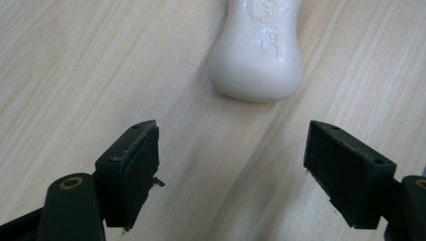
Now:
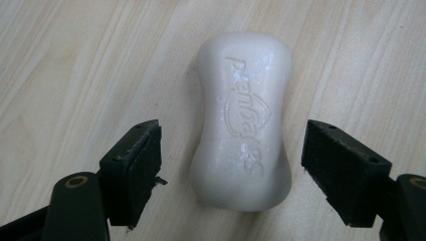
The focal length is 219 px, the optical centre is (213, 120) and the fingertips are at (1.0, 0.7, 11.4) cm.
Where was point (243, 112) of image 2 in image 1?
[264, 3]
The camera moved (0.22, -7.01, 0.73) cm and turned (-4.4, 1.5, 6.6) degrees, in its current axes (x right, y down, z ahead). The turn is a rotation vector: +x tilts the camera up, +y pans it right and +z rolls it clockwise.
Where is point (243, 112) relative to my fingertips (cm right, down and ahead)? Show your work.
Same point in image 1: (264, 3)
Lens distortion: small
Corrected for the turn = (264, 3) rotated by (4.4, -1.5, -6.6) degrees = (245, -24)
Disparity in y = -24 - 112 = -136 px
Pixels from centre = -24 - 120 = -144 px
Depth = (focal length × move down - pixels from centre × move ahead) / disparity = (219 × (-7.01) - (-144) × 0.73) / (-136) = (-1535.19 - (-105.12)) / (-136) = -1430.07 / (-136) = 10.5 cm
Right of the camera = (x - centre x) × depth / focal length = (243 - 213) × 10.5 / 219 = 1.4 cm
Down from the camera = (y - centre y) × depth / focal length = (112 - 120) × 10.5 / 219 = -0.4 cm
From the fingertips = (right, down, depth) - fingertips = (1.4, -0.4, 10.5) - (1.0, 0.7, 11.4) = (0.4, -1.1, -0.9) cm
Between the fingers? maybe
